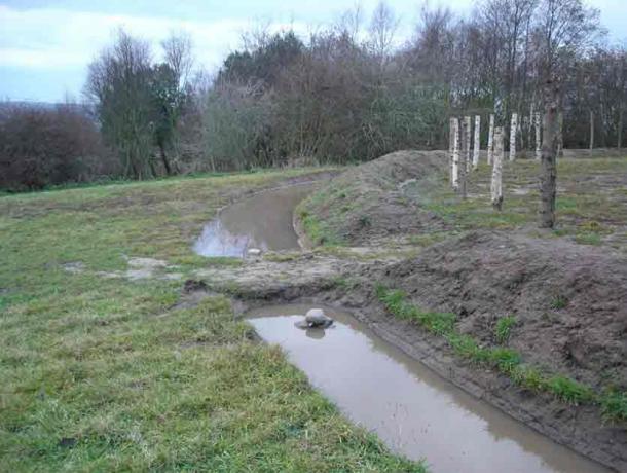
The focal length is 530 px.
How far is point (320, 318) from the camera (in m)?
7.090
